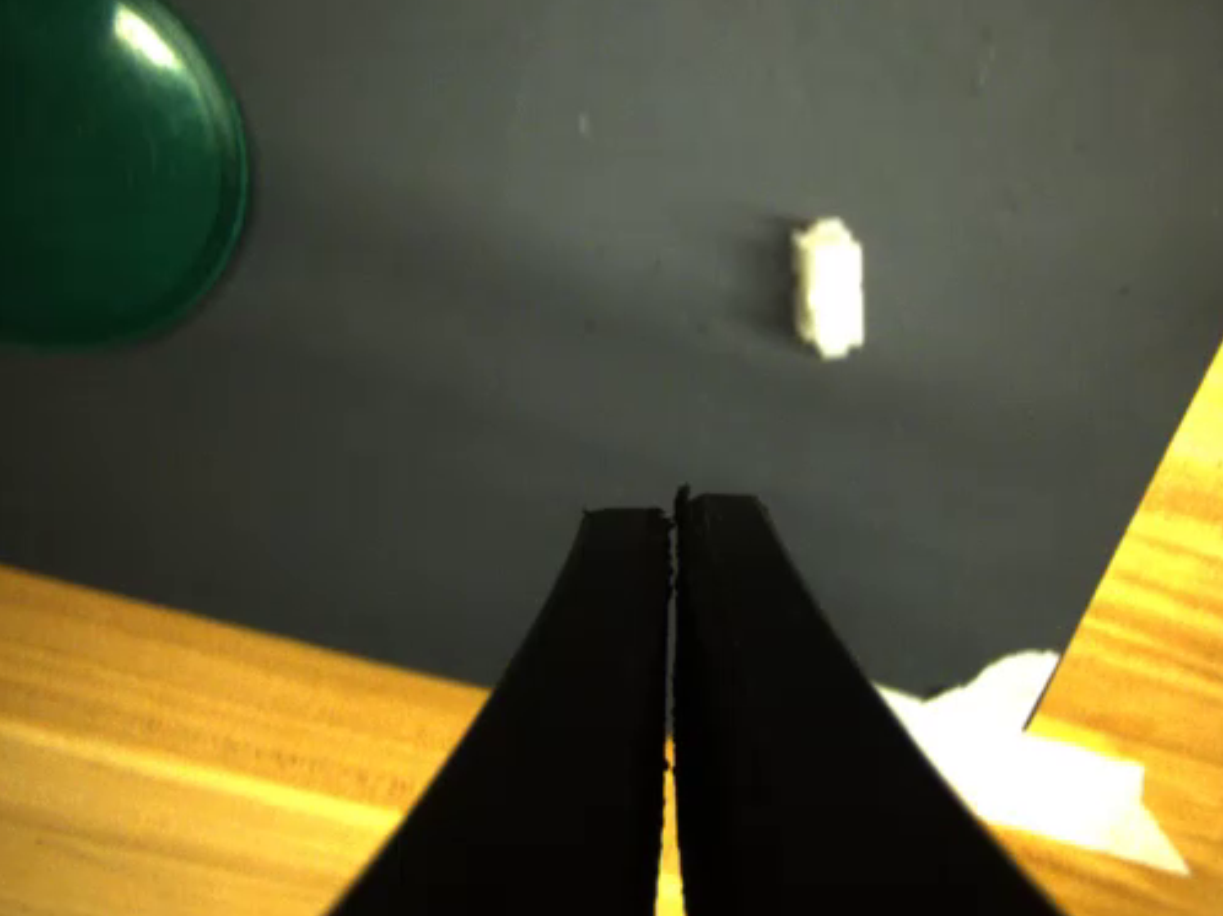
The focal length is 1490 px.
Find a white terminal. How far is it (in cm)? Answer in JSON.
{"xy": [828, 263], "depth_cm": 26.6}
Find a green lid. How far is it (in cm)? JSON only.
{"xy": [60, 128], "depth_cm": 26.1}
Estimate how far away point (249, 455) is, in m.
0.286
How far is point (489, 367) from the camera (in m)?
0.285
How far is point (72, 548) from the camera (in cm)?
28.8
